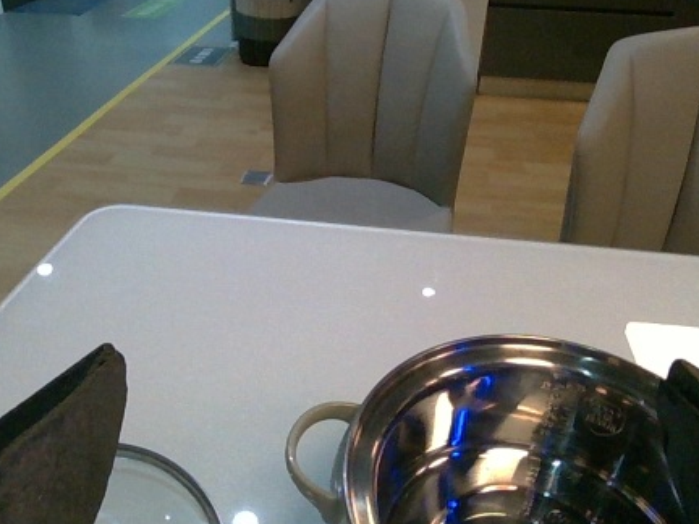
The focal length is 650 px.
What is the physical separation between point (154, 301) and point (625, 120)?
2.760ft

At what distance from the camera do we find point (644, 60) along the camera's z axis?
3.565 ft

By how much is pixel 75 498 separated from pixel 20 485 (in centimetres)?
1.5

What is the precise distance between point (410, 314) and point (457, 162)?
81.0 centimetres

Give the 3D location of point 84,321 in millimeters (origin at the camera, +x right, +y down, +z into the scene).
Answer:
(-282, 63, 683)

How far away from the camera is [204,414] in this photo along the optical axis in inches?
22.75

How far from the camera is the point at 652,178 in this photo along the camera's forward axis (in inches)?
45.66

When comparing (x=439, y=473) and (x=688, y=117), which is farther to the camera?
(x=688, y=117)

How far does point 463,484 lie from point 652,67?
0.922 m

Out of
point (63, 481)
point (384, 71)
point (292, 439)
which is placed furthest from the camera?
point (384, 71)

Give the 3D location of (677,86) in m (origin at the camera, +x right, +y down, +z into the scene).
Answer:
(0.561, -0.301, 1.105)

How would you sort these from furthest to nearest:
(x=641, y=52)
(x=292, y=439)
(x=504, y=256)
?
1. (x=641, y=52)
2. (x=504, y=256)
3. (x=292, y=439)

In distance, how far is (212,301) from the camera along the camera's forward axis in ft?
2.371

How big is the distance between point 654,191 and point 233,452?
3.104 feet

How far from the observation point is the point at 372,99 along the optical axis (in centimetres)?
151.2

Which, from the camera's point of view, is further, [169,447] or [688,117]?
[688,117]

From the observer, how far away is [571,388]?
41.4 cm

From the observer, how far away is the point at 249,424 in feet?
1.871

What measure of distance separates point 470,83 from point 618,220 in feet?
1.371

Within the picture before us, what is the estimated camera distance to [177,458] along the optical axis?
53.4cm

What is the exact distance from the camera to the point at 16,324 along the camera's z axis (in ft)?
2.203

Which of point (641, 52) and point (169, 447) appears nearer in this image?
point (169, 447)

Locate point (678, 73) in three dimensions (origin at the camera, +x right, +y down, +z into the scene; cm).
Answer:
(56.1, -32.2, 110.0)
